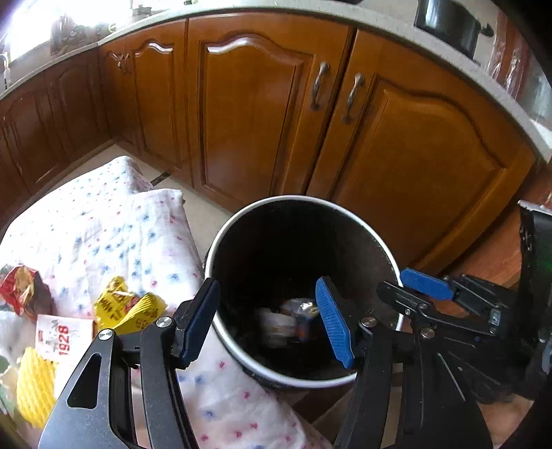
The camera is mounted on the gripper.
Where in the image do you see the white dotted cloth, and how far from the camera (in mm)?
(114, 225), 213 mm
Distance of the round black trash bin at (220, 238) from the lens? [mm] Reply in plain English.
The depth at the round black trash bin at (220, 238) is 189 mm.
